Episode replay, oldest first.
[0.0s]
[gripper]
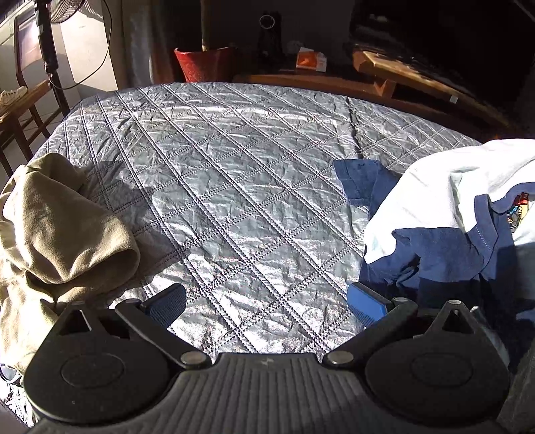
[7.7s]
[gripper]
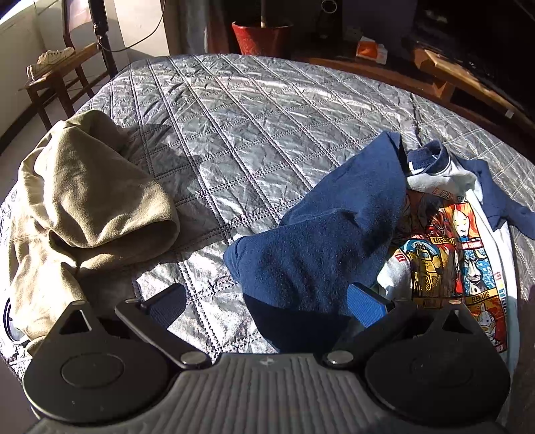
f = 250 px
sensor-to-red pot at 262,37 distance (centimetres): 71.9
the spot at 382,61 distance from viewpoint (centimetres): 75.3
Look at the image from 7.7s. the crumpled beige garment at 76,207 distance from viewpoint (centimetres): 18.4
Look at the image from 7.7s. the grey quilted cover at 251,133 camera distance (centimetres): 30.0
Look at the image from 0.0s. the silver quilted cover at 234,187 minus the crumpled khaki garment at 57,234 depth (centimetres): 10.7
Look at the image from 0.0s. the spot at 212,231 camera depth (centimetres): 26.1
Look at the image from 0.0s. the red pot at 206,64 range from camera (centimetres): 78.4
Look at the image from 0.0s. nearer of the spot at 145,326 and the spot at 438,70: spot at 145,326
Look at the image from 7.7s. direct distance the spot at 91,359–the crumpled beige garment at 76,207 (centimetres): 19.5
